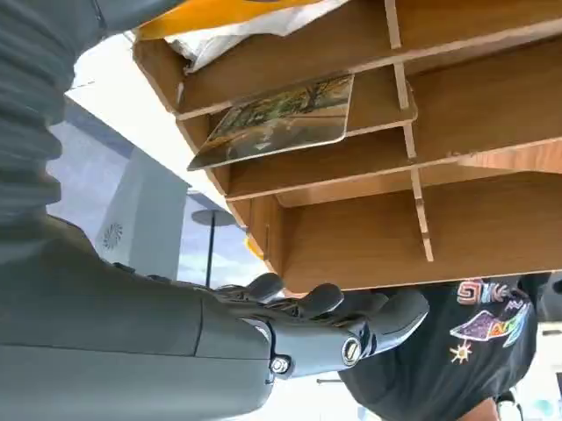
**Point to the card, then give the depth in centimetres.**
(277, 121), 14.8 centimeters

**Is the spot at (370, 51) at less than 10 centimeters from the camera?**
No.

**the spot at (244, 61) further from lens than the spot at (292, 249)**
No.

